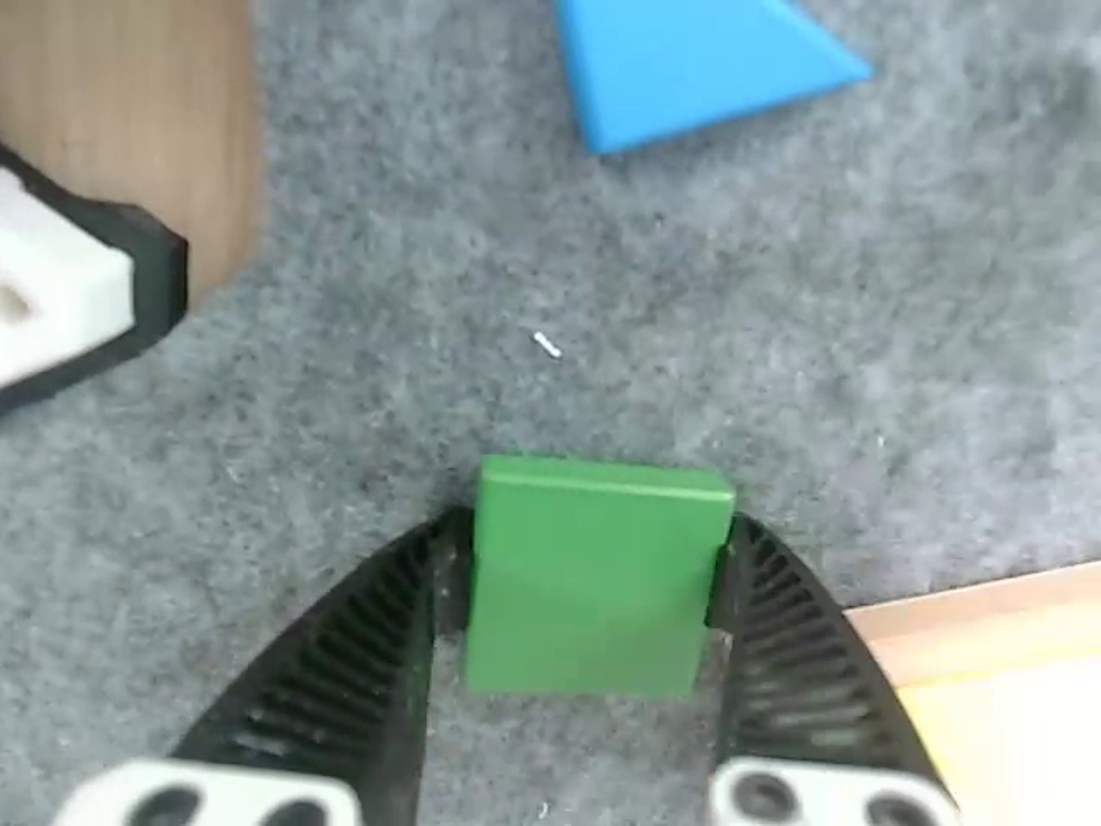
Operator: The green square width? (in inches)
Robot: 1.4
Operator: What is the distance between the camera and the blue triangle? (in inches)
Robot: 3.8
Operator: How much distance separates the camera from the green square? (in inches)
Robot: 4.5
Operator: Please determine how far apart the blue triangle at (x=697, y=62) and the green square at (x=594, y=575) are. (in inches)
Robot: 2.8
